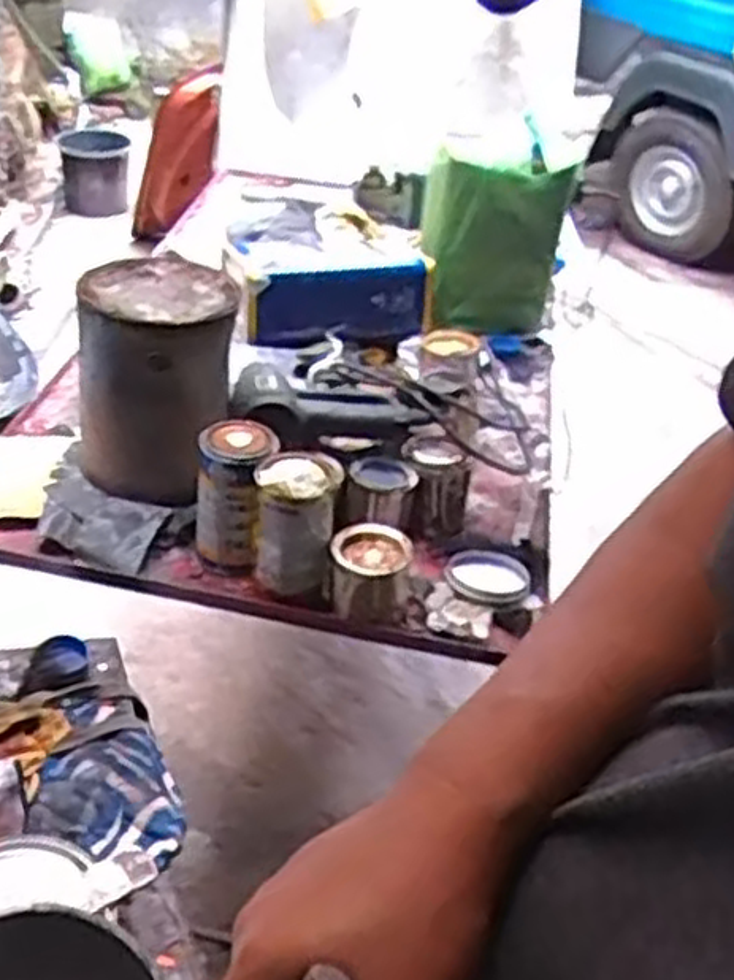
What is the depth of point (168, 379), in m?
1.011
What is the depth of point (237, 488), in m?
0.988
